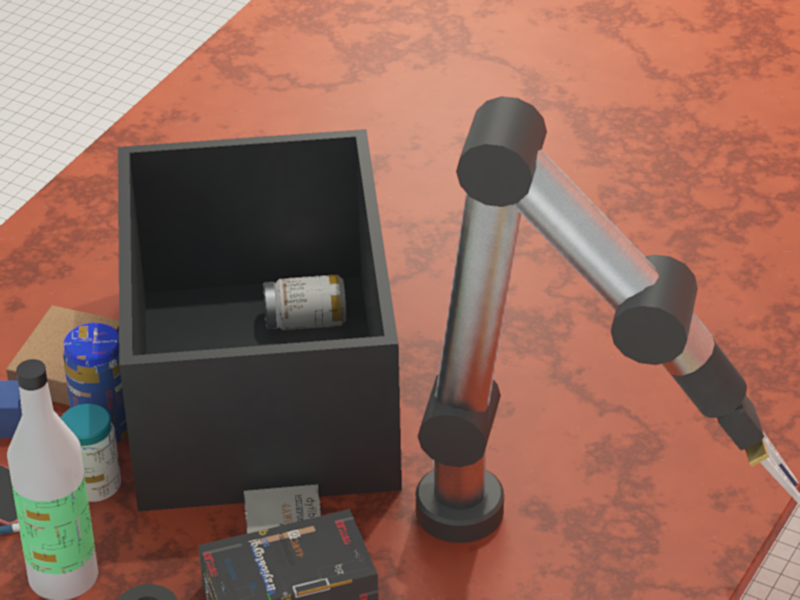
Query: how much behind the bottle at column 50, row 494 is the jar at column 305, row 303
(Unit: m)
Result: The jar at column 305, row 303 is 0.40 meters farther back.
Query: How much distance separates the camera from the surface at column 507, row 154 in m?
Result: I'd say 2.26 meters.
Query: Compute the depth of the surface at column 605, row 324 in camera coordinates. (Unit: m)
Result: I'd estimate 2.89 meters.
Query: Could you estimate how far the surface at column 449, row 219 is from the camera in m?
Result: 3.06 meters.
